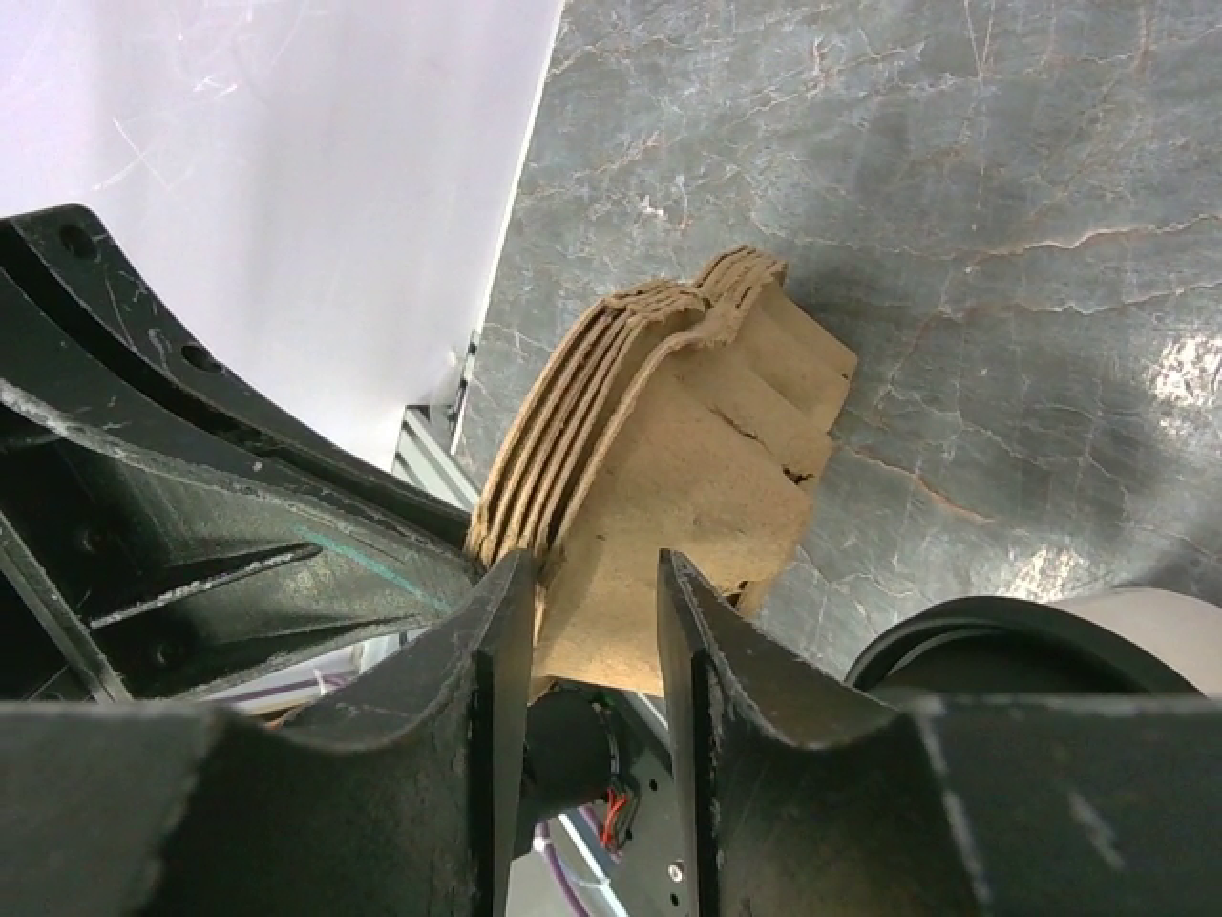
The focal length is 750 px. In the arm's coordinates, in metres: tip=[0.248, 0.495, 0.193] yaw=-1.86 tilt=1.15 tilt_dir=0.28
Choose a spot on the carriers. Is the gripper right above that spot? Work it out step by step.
Carriers: at (671, 442)
Spot straight below the gripper: (730, 549)
Error right in the picture ≈ -0.003 m
Error up in the picture ≈ 0.024 m
Picture right, in the arm's axes = (cos(yaw), sin(yaw)) = (cos(-1.86), sin(-1.86)) = (-0.285, -0.958)
Picture up, in the arm's axes = (-sin(yaw), cos(yaw)) = (0.958, -0.285)
Move = error right × picture right + error up × picture up = -0.003 × (-0.285, -0.958) + 0.024 × (0.958, -0.285) = (0.024, -0.004) m
Target = tip + move = (0.248, 0.495) + (0.024, -0.004) = (0.272, 0.491) m
Length of the move = √(0.024² + (-0.004)²) = 0.024 m
Lined up (within 0.02 m)? 0.024 ≥ 0.02, so no
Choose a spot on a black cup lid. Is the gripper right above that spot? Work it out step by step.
Black cup lid: at (1030, 640)
Spot straight below the gripper: (730, 549)
Error right in the picture ≈ 0.058 m
Error up in the picture ≈ -0.015 m
Picture right, in the arm's axes = (cos(yaw), sin(yaw)) = (cos(-1.86), sin(-1.86)) = (-0.285, -0.958)
Picture up, in the arm's axes = (-sin(yaw), cos(yaw)) = (0.958, -0.285)
Move = error right × picture right + error up × picture up = 0.058 × (-0.285, -0.958) + (-0.015) × (0.958, -0.285) = (-0.031, -0.051) m
Target = tip + move = (0.248, 0.495) + (-0.031, -0.051) = (0.217, 0.444) m
Length of the move = √((-0.031)² + (-0.051)²) = 0.060 m
Lined up (within 0.02 m)? 0.060 ≥ 0.02, so no
